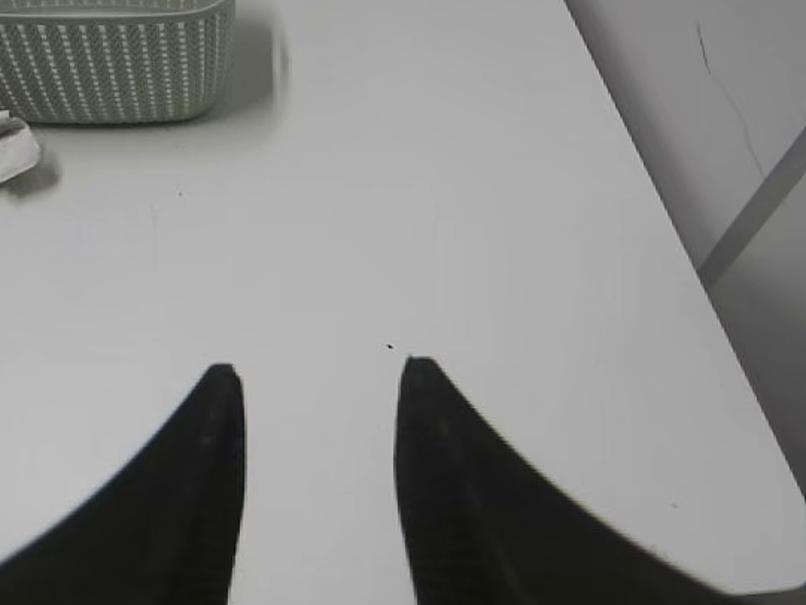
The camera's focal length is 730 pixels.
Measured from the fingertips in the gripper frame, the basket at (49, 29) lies 15.0 centimetres left, 2.3 centimetres up and 34.2 centimetres forward.
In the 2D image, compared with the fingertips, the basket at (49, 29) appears higher.
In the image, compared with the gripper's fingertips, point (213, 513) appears lower.
